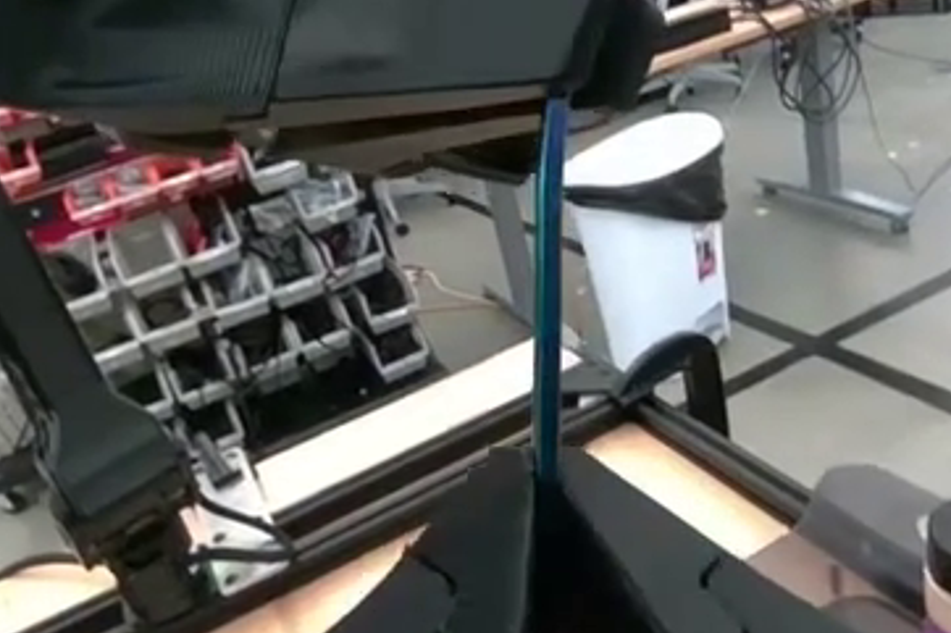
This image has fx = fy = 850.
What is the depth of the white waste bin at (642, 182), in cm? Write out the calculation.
Real size: about 36.0 cm
Edges: (588, 257), (722, 220)
Size in pixels = sqrt((722 - 588)^2 + (257 - 220)^2) = 139 px
Depth = focal length * real size / size in pixels = 850 * 36.0 / 139 = 220.1 cm
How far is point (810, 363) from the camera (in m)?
2.228
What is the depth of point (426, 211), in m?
4.242
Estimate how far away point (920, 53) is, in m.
4.410
